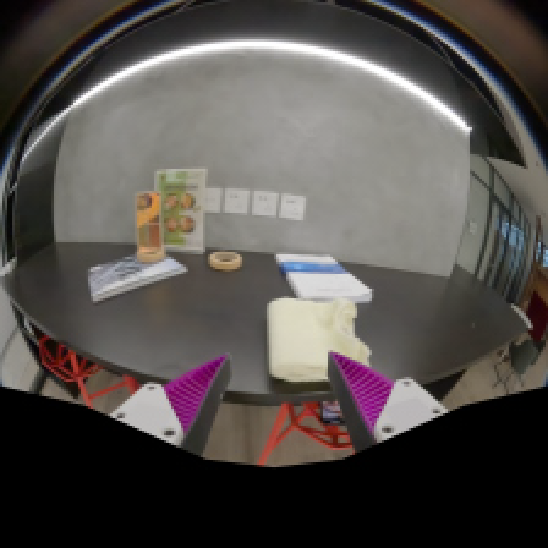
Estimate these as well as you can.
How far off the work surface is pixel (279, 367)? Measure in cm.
roughly 3.0 centimeters
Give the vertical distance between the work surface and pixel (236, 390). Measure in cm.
roughly 0.0 centimeters
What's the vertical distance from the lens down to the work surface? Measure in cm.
roughly 27.2 centimeters
